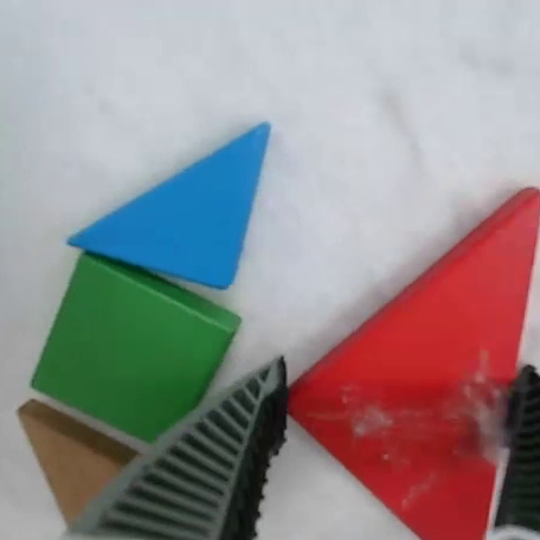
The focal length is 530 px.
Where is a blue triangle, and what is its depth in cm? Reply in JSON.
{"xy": [190, 213], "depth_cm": 10.2}
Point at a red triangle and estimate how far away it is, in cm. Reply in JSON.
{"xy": [422, 355], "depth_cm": 11.1}
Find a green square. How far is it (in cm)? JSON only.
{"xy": [129, 349], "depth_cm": 11.0}
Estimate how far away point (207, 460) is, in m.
0.09
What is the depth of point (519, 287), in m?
0.11
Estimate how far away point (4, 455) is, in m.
0.13
